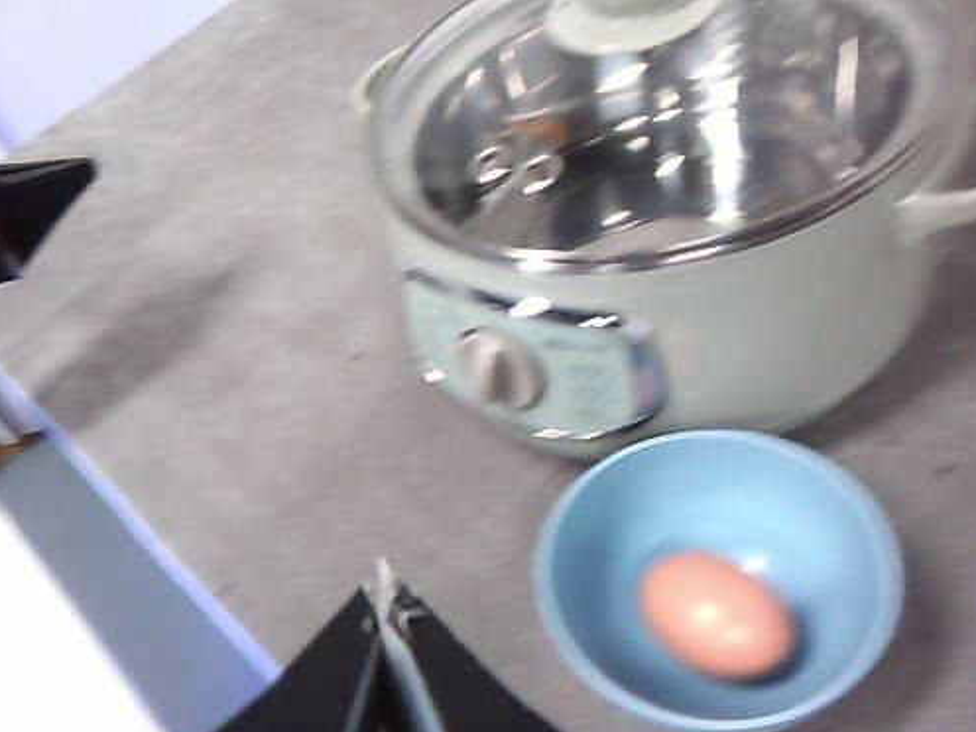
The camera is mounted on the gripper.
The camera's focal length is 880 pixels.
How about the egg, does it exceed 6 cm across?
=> No.
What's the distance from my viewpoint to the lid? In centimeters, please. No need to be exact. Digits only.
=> 46
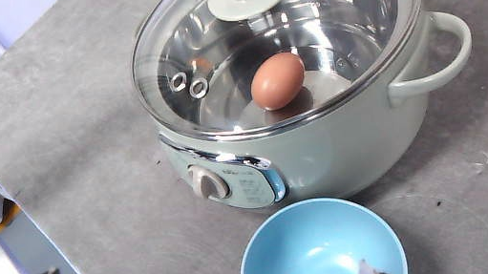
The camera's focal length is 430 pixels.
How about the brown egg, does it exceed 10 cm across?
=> No.
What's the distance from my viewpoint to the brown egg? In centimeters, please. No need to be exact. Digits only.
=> 39
